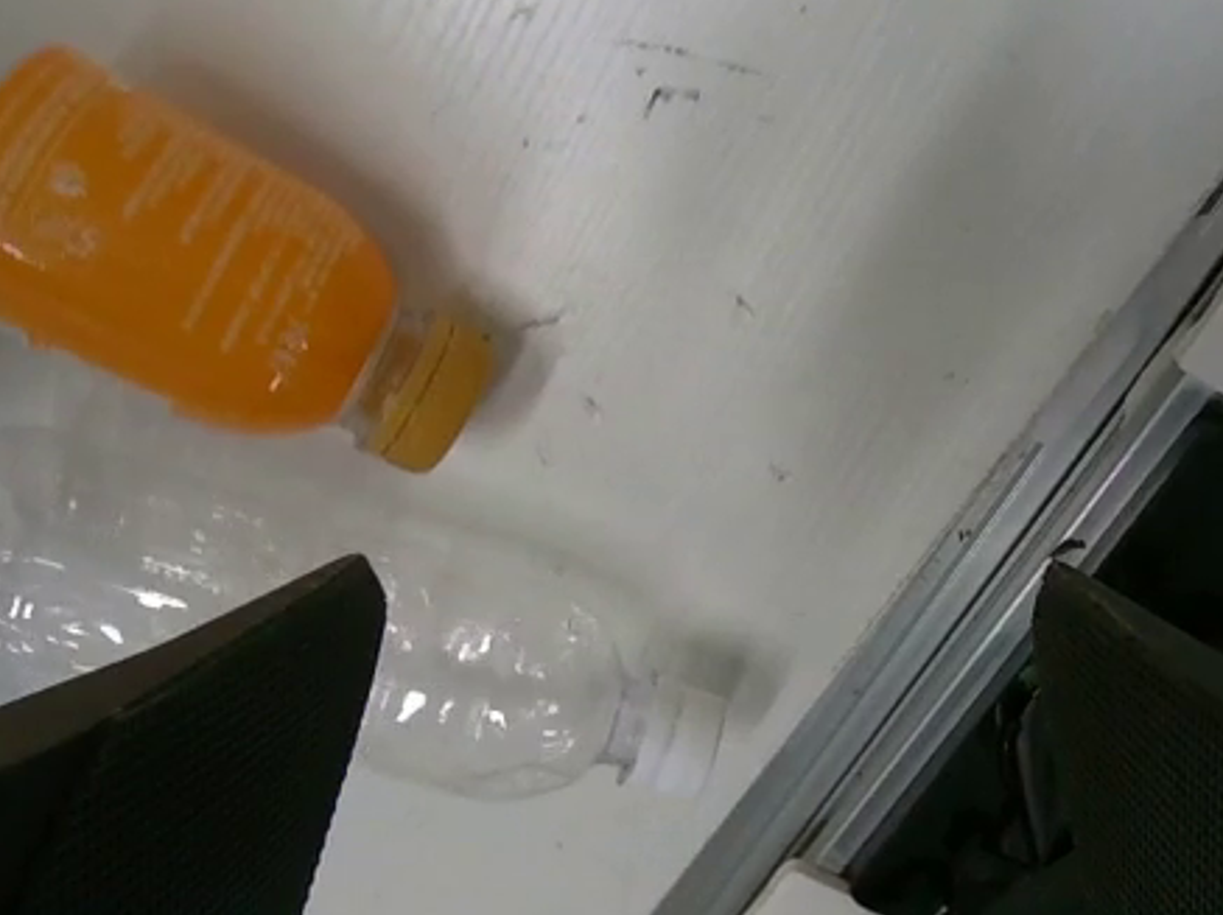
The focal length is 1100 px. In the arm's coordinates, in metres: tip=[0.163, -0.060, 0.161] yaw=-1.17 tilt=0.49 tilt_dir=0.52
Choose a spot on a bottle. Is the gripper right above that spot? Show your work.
Bottle: at (93, 222)
Going straight down, the gripper lands at: (765, 291)
Gap right in the image: about -0.134 m
Gap up in the image: about 0.030 m
Image right, in the arm's axes = (cos(yaw), sin(yaw)) = (cos(-1.17), sin(-1.17)) = (0.390, -0.921)
Image up, in the arm's axes = (-sin(yaw), cos(yaw)) = (0.921, 0.390)
Move = gap right * image right + gap up * image up = -0.134 * (0.390, -0.921) + 0.030 * (0.921, 0.390) = (-0.025, 0.135) m
Target = tip + move = (0.163, -0.060) + (-0.025, 0.135) = (0.138, 0.075) m
Distance to move = sqrt((-0.025)^2 + 0.135^2) = 0.137 m
Lined up (within 0.02 m)? 0.137 >= 0.02, so no
